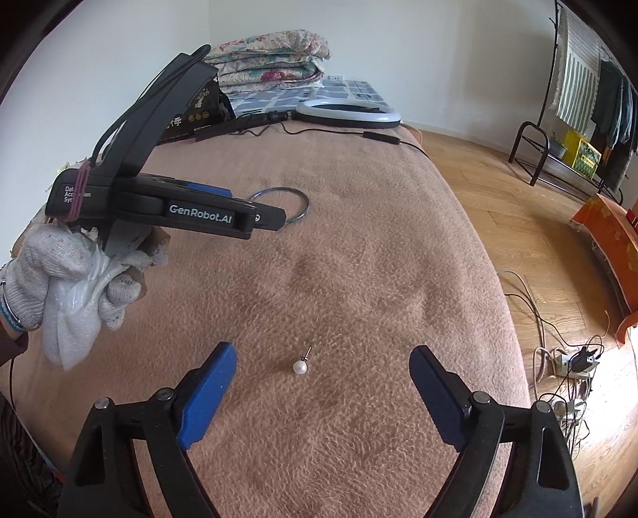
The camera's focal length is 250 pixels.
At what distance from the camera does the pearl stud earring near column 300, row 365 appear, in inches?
5.9 inches
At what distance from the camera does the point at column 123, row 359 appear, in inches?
5.7 inches
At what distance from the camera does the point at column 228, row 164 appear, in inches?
13.2 inches
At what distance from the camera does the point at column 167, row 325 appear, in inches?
6.6 inches
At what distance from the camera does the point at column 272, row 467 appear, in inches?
4.4 inches
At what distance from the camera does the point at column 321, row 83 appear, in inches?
37.4 inches
